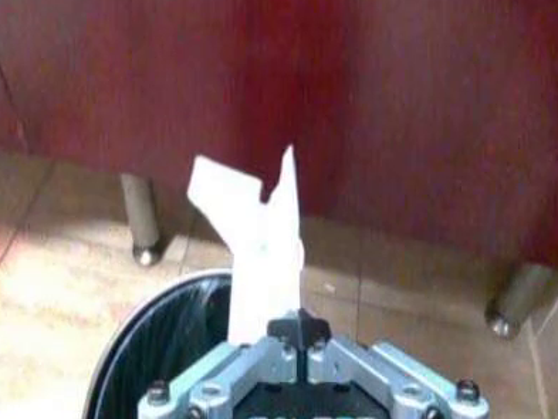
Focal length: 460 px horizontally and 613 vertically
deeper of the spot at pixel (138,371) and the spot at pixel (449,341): the spot at pixel (449,341)
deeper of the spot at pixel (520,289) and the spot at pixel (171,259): the spot at pixel (171,259)
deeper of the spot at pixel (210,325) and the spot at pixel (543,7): the spot at pixel (210,325)
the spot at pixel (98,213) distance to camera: 86.1 cm
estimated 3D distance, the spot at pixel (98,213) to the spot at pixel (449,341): 64.6 cm
